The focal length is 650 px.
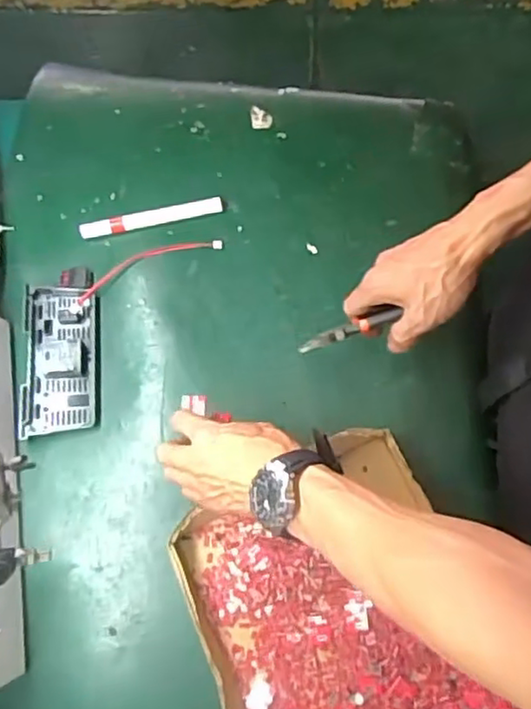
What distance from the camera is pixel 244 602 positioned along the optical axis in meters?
0.61

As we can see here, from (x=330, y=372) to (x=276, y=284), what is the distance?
0.11 m

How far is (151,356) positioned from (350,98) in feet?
1.21

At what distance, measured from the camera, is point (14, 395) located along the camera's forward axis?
64.7 centimetres

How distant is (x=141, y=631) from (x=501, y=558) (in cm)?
37.4

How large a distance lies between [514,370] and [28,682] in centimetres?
50.1

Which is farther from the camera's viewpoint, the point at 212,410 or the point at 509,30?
the point at 509,30

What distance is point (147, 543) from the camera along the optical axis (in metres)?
0.62

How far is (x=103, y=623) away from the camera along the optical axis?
60.8 centimetres

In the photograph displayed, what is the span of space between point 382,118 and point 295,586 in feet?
1.64

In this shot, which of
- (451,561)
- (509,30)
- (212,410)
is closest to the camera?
(451,561)

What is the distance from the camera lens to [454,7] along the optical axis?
166.6 cm

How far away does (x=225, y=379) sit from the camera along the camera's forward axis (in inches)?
25.80

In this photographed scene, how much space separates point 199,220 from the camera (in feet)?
2.27

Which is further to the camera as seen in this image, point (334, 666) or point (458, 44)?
point (458, 44)

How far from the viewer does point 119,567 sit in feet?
2.03

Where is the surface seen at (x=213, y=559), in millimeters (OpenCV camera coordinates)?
(-47, 189, 615)

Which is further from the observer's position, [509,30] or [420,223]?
[509,30]

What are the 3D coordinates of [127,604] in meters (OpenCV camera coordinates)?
(-0.126, 0.227, 0.612)

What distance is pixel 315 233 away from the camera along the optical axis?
0.69m

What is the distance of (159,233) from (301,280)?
158 mm

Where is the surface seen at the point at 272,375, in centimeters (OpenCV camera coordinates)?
(0.8, 2.1, 65.7)

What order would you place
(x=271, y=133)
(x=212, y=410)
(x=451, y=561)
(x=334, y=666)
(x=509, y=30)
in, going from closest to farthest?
1. (x=451, y=561)
2. (x=334, y=666)
3. (x=212, y=410)
4. (x=271, y=133)
5. (x=509, y=30)
